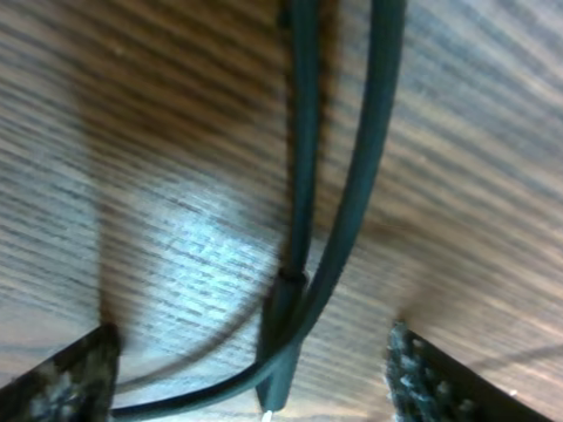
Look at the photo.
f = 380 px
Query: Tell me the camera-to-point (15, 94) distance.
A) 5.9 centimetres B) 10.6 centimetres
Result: A
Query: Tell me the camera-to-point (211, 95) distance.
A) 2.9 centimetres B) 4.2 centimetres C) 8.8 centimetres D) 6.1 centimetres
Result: D
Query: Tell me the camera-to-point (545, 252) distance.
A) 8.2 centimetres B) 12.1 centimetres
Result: A
